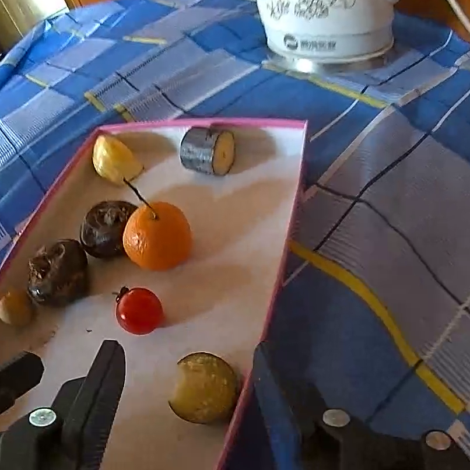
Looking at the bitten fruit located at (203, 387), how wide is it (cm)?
Roughly 2.9 cm
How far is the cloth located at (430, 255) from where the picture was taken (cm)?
Roughly 17.9 cm
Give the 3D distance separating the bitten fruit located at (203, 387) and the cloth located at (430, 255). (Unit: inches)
Roughly 6.0 in
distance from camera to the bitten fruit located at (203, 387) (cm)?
Roughly 15.1 cm
